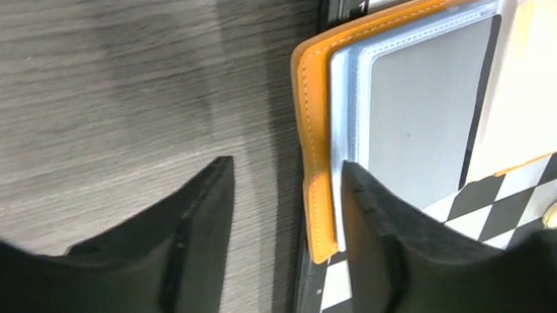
* **gripper tip distance to the cream card at (552, 78):** 0.117 m
* **the holder at (315, 163) offset left or right:** right 0.011 m
* **required lateral move for the grey-blue card at (426, 112):** right
